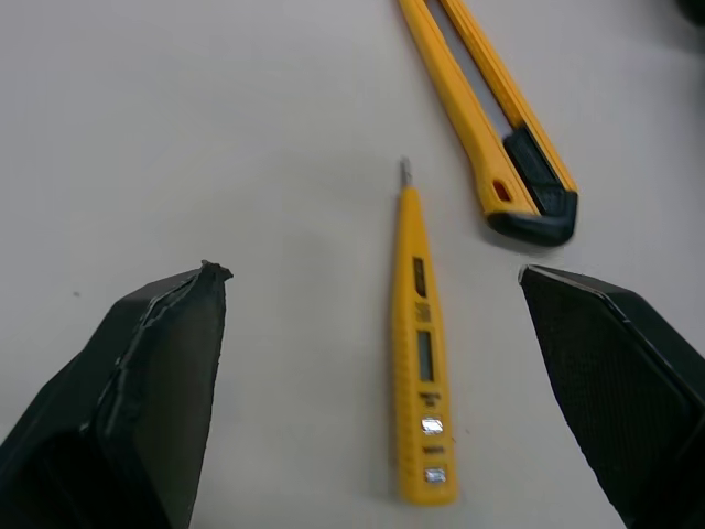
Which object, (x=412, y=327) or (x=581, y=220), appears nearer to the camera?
(x=412, y=327)

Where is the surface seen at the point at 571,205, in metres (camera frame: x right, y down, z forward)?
(0.093, -0.023, 0.181)

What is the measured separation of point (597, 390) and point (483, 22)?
8.34 inches

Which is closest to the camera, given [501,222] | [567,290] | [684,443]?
[684,443]

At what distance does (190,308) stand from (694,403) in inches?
3.02

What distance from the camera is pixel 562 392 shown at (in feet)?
0.280

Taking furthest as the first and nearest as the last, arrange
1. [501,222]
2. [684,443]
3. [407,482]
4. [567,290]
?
[501,222] > [407,482] > [567,290] > [684,443]

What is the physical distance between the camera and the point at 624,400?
2.58 inches

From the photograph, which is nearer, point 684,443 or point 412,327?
point 684,443

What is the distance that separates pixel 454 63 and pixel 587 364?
0.572ft

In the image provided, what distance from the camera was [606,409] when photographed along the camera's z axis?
2.75 inches

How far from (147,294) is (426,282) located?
108 mm

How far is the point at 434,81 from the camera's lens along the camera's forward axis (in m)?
0.209

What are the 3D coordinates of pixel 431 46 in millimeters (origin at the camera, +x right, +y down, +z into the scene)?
(39, -105, 210)

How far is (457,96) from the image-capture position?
7.82 inches

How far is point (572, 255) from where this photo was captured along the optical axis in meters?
0.180

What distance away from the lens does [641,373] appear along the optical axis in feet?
0.203

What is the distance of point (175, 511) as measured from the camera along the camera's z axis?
2.60 inches

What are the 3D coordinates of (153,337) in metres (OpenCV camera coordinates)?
(-0.029, 0.011, 0.063)

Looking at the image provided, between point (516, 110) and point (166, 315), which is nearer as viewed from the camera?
point (166, 315)

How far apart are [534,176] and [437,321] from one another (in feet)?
0.266

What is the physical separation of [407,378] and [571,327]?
70 millimetres

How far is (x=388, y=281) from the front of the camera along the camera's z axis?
6.82 inches
